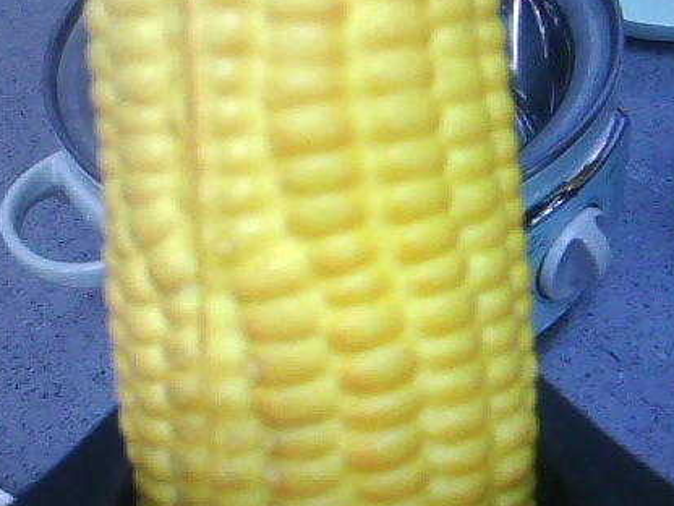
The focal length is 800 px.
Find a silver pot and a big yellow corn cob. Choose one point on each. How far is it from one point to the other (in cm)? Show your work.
Silver pot: at (563, 13), depth ≈ 34.3 cm
Big yellow corn cob: at (321, 307), depth ≈ 7.6 cm
Gap across the image ≈ 13.9 cm
Depth gap = 34.3 − 7.6 = 26.7 cm
Straight-line distance = √(gap across the image² + depth gap²) = √(13.9² + 26.7²) = 30.1 cm
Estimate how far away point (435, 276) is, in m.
0.079
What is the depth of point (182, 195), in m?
0.077
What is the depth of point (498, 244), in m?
0.084
